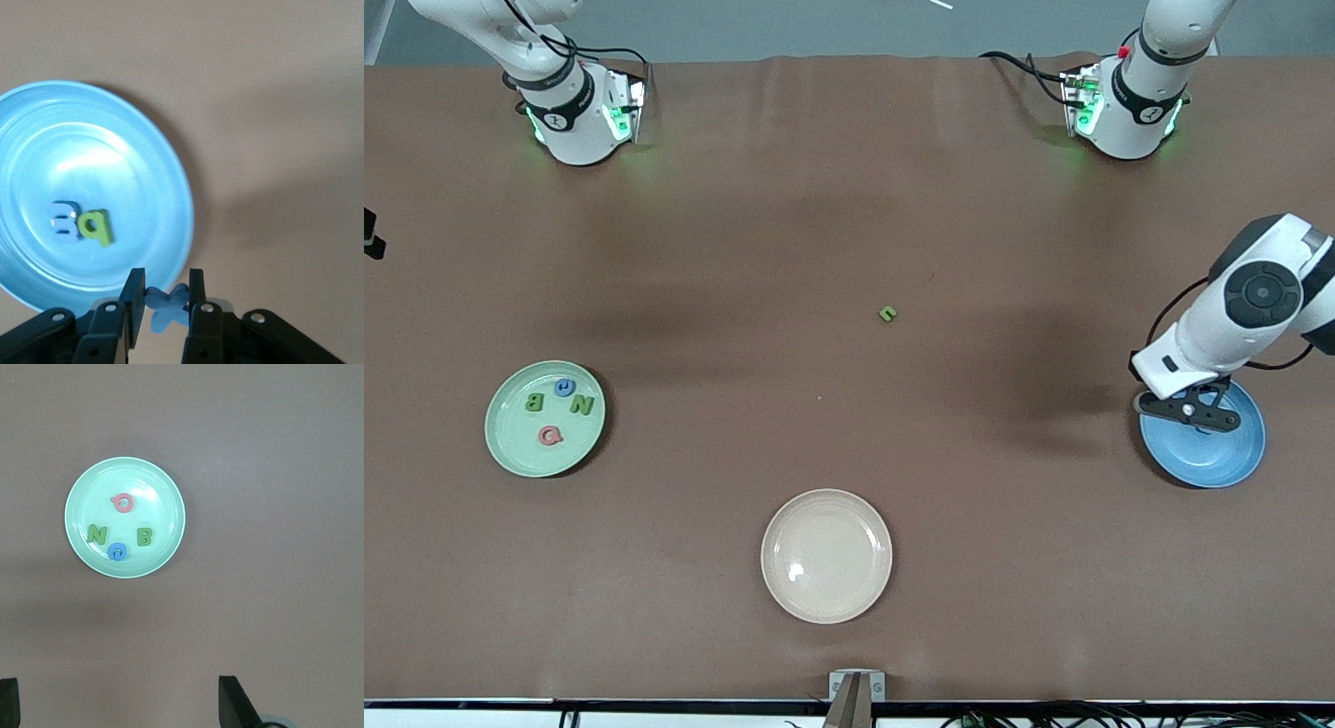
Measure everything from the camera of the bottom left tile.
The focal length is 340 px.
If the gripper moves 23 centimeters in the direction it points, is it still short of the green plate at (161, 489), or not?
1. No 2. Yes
2.
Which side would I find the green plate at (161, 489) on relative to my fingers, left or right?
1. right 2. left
1.
